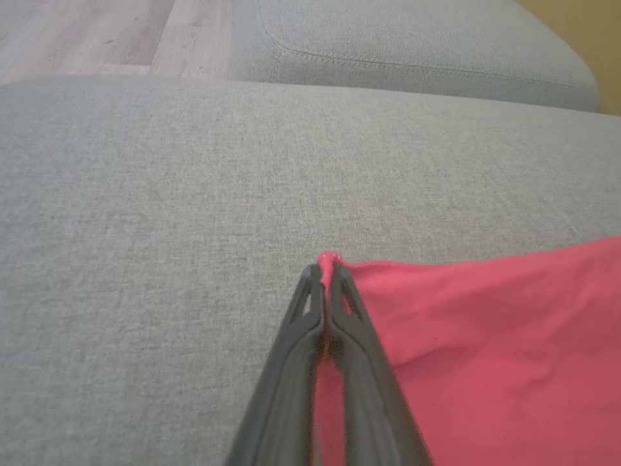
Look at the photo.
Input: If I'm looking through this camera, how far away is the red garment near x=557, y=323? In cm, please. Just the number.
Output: 12.5
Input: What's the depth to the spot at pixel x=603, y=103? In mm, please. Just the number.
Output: 509
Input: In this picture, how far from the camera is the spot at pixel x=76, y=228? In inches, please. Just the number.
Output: 5.6
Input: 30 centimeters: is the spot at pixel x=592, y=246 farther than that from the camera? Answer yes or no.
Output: no
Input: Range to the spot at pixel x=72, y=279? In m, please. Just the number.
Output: 0.126
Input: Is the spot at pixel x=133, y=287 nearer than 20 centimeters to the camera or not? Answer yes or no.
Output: yes
